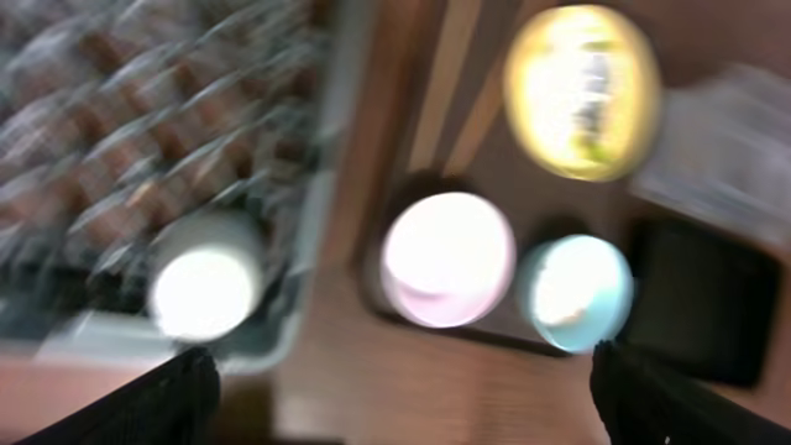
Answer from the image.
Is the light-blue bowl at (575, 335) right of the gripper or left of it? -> right
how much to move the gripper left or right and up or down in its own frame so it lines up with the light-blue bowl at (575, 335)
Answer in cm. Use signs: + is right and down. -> [19.5, 23.3]
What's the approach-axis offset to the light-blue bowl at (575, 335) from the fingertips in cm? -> 27.1
